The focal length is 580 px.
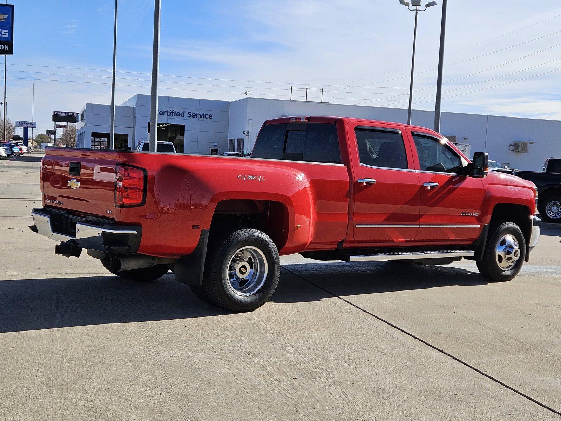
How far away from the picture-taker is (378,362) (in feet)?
15.1

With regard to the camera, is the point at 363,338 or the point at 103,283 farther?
the point at 103,283

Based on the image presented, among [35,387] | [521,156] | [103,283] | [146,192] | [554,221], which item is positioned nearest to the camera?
[35,387]

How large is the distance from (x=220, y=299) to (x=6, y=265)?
3.48 m

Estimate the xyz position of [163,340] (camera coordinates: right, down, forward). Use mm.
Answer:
(-989, 1101, 4875)

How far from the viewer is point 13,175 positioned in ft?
92.4

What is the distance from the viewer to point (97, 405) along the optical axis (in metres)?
3.58

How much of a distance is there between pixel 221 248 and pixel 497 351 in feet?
8.69

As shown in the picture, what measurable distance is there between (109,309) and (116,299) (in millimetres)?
422

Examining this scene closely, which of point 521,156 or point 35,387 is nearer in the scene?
point 35,387

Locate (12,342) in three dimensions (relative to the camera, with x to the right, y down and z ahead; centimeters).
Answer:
(-215, 106, 461)

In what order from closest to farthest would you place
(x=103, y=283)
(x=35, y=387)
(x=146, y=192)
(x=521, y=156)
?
(x=35, y=387)
(x=146, y=192)
(x=103, y=283)
(x=521, y=156)

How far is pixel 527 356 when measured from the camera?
16.1 ft

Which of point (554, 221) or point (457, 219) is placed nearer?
point (457, 219)

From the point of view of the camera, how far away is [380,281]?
773cm

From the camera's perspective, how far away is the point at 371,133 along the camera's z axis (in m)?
6.91

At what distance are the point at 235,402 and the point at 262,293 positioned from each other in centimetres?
216

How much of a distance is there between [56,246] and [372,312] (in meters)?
3.28

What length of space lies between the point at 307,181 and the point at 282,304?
1.38 metres

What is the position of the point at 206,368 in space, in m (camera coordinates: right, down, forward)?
(-0.55, 1.18, 4.31)

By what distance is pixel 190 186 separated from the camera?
17.3 feet

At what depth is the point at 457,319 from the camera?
5973 millimetres

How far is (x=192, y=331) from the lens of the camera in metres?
5.17
